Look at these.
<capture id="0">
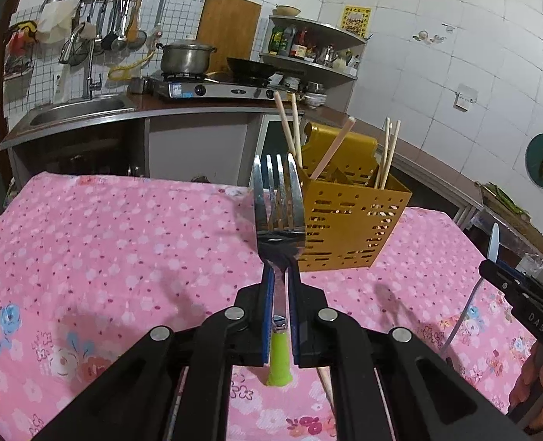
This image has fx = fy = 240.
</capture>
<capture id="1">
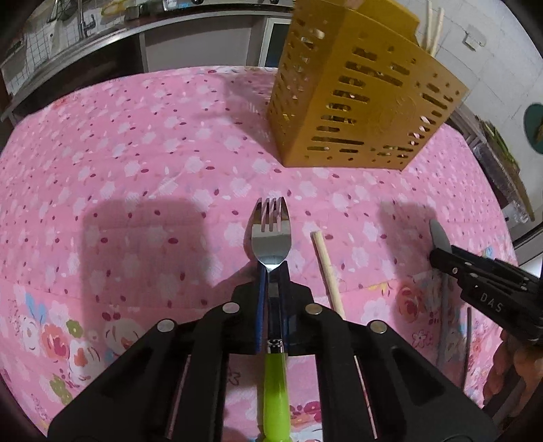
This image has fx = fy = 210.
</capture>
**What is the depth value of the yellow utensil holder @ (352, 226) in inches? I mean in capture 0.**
10.7 inches from the camera.

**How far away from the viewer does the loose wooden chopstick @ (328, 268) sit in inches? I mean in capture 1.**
Estimated at 5.2 inches.

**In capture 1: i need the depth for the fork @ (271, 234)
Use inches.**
That's 5.1 inches.

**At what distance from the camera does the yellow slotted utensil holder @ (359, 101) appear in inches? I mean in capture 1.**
Roughly 4.6 inches.

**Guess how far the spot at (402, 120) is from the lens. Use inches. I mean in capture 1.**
Estimated at 5.3 inches.

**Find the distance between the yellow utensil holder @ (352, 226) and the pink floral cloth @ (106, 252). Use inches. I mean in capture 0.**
approx 11.7 inches

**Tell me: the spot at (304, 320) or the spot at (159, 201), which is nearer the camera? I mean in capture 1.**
It's the spot at (304, 320).

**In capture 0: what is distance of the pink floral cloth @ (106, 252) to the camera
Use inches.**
9.4 inches from the camera.

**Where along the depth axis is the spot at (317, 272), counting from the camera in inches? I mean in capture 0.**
I'd estimate 12.0 inches.

